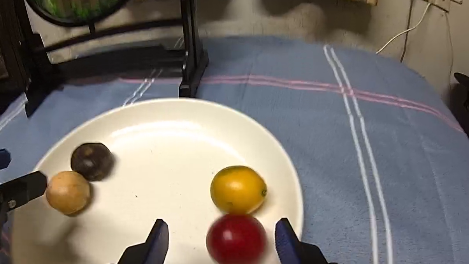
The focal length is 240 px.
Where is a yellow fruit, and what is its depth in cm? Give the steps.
Location: (238, 190)
Edges: (210, 190), (267, 190)
Size in pixels = 267 - 210 = 57 px
Actual size ≈ 4.1 cm
Distance = focal length × actual size / size in pixels = 240 × 4.1 / 57 = 17.3 cm
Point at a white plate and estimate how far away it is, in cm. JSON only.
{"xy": [164, 119], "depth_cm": 25.5}
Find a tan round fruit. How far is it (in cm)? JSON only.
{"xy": [67, 192], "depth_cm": 17.8}
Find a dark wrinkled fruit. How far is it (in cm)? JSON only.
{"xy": [92, 161], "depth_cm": 20.8}
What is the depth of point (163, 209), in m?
0.195
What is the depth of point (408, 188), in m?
0.177
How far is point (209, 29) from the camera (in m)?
0.899
